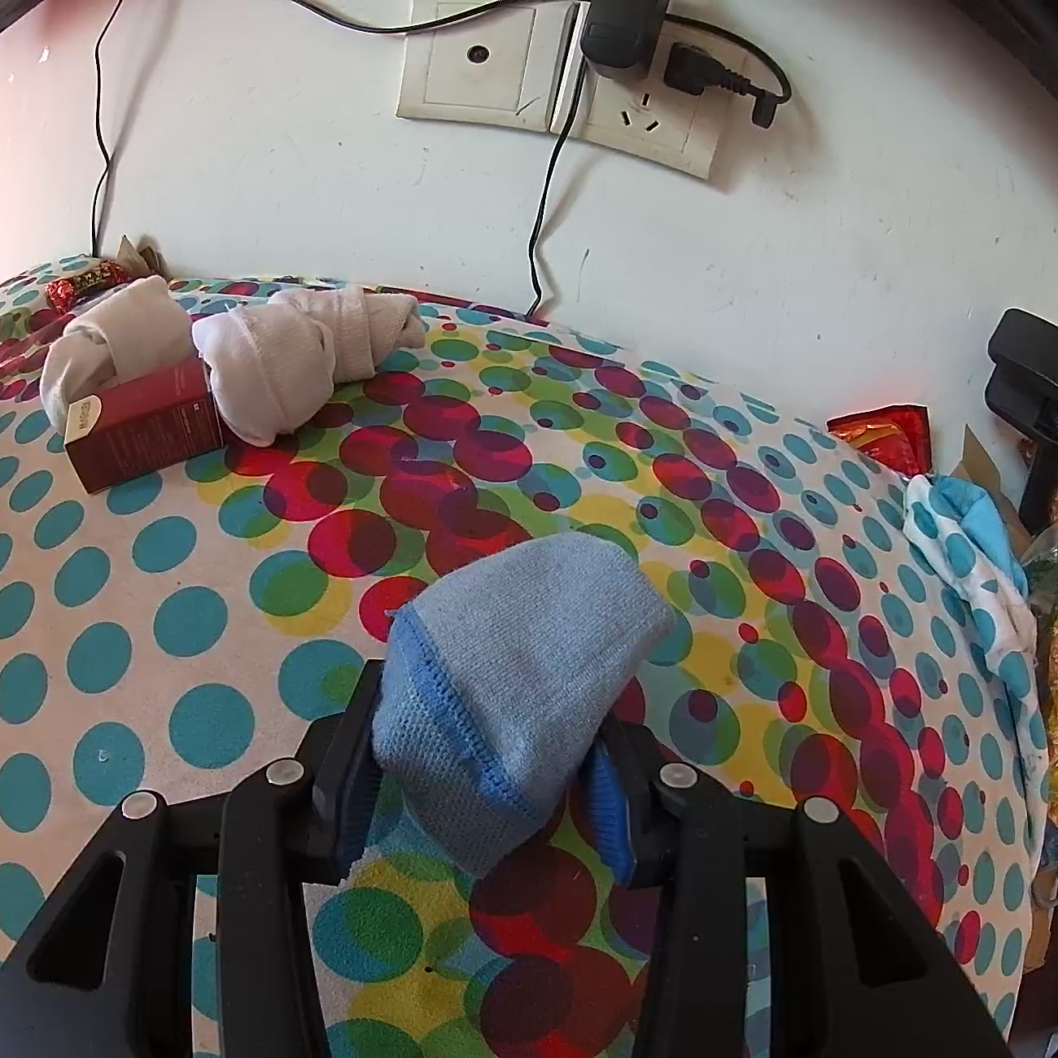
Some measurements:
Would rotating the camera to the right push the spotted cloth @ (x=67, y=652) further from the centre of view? yes
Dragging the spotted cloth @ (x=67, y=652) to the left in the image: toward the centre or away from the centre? away from the centre
